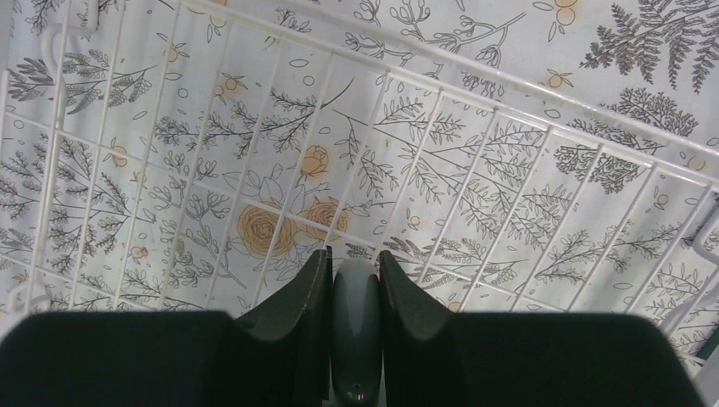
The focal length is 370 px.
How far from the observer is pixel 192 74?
0.721 feet

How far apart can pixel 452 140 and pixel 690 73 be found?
0.131 meters

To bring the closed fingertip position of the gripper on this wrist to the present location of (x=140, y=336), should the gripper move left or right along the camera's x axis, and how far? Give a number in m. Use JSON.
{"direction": "left", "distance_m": 0.018}

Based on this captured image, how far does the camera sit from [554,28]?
0.197 m

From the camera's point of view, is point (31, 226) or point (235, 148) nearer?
point (235, 148)

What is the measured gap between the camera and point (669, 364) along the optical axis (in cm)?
3.1

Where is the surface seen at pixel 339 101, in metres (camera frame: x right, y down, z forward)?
(-0.013, -0.063, 0.217)

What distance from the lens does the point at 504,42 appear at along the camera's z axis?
0.201 m

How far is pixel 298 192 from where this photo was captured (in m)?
0.233

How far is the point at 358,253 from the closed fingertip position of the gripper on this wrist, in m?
0.091

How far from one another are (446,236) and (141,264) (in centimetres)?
21.3

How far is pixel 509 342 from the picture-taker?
0.032 metres

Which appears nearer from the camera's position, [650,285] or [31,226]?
[650,285]

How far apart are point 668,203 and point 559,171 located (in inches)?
2.69

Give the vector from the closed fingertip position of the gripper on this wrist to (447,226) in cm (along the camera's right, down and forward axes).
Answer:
(5.6, -0.6, 8.1)

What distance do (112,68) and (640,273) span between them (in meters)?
0.354

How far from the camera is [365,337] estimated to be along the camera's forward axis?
10.6 cm

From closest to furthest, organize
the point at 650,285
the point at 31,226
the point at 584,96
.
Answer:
the point at 584,96, the point at 650,285, the point at 31,226

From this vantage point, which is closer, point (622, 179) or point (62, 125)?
point (622, 179)

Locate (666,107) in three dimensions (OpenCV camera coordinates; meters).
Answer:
(0.171, -0.056, 0.202)

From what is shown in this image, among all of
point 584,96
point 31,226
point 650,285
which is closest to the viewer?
point 584,96

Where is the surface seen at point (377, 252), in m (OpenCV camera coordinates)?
(0.011, 0.029, 0.239)

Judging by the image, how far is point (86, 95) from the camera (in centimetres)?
22.9

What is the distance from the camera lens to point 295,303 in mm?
87

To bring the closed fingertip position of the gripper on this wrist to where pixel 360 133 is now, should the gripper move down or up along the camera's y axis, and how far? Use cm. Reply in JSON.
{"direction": "up", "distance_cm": 6.3}

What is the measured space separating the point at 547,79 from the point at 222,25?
0.621 feet

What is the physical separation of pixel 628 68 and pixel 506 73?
0.216ft
